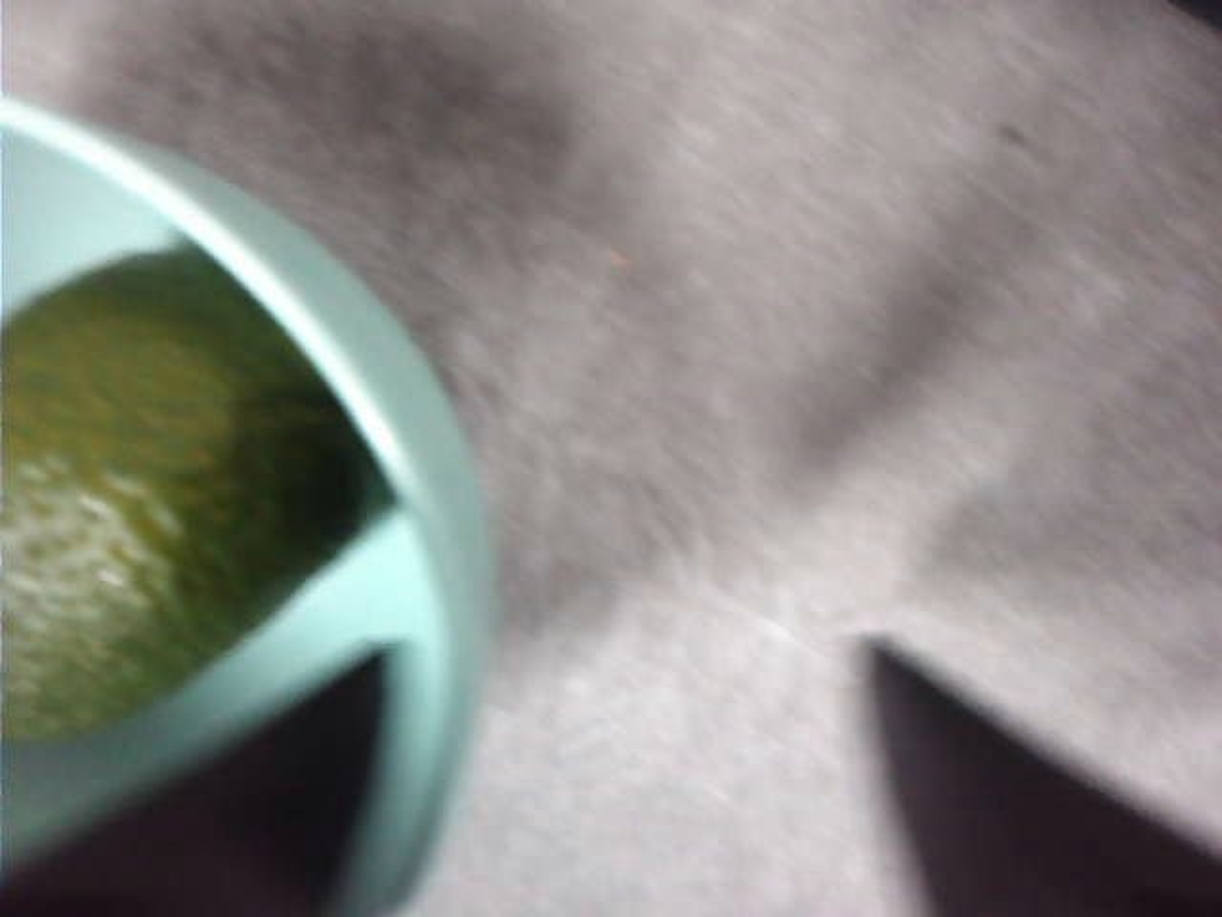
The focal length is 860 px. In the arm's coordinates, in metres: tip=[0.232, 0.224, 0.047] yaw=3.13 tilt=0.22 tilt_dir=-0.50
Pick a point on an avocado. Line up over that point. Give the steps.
Avocado: pixel (188, 472)
Where the gripper would land: (657, 597)
Offset right in the picture ≈ -0.045 m
Offset up in the picture ≈ 0.033 m
Picture right, in the arm's axes = (cos(yaw), sin(yaw)) = (cos(3.13), sin(3.13)) = (-1.000, 0.012)
Picture up, in the arm's axes = (-sin(yaw), cos(yaw)) = (-0.012, -1.000)
Move = offset right × picture right + offset up × picture up = -0.045 × (-1.000, 0.012) + 0.033 × (-0.012, -1.000) = (0.045, -0.034) m
Goal = tip + move = (0.232, 0.224) + (0.045, -0.034) = (0.277, 0.190) m
Distance to move = √(0.045² + (-0.034)²) = 0.056 m
Already lined up (within 0.02 m)? 0.056 ≥ 0.02, so no
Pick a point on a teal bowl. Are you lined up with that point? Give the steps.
Teal bowl: pixel (96, 195)
Where the gripper would land: (657, 597)
Offset right in the picture ≈ -0.073 m
Offset up in the picture ≈ 0.063 m
Picture right, in the arm's axes = (cos(yaw), sin(yaw)) = (cos(3.13), sin(3.13)) = (-1.000, 0.012)
Picture up, in the arm's axes = (-sin(yaw), cos(yaw)) = (-0.012, -1.000)
Move = offset right × picture right + offset up × picture up = -0.073 × (-1.000, 0.012) + 0.063 × (-0.012, -1.000) = (0.072, -0.064) m
Goal = tip + move = (0.232, 0.224) + (0.072, -0.064) = (0.304, 0.160) m
Distance to move = √(0.072² + (-0.064)²) = 0.096 m
Lined up (within 0.02 m)? 0.096 ≥ 0.02, so no
